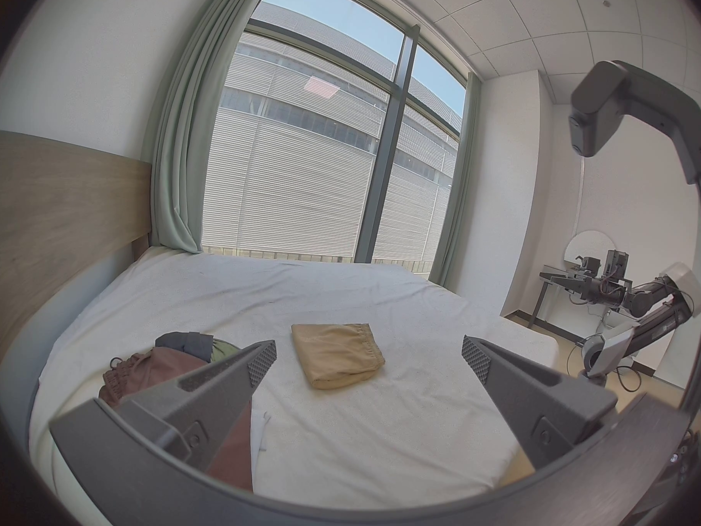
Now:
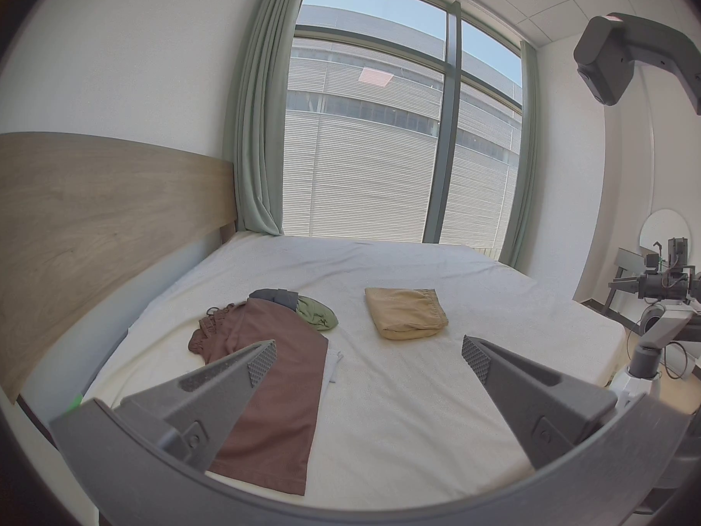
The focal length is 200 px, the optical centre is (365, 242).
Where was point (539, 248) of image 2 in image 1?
[468, 265]
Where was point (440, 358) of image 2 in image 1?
[380, 405]
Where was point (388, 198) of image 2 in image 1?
[320, 215]
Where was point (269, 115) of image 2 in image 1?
[199, 113]
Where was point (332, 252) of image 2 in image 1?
[256, 276]
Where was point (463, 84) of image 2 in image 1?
[406, 106]
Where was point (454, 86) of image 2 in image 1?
[398, 107]
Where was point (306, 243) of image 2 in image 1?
[227, 264]
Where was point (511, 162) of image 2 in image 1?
[441, 183]
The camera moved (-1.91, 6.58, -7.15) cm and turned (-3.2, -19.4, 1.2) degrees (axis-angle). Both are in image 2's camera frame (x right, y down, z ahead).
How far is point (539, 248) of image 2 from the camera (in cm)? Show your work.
In image 1: (468, 265)
Lens distortion: too large to triangulate
Depth by eye ≈ 165.3 cm
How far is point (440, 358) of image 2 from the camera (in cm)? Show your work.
In image 1: (380, 405)
Lens distortion: too large to triangulate
Depth by eye ≈ 45.6 cm
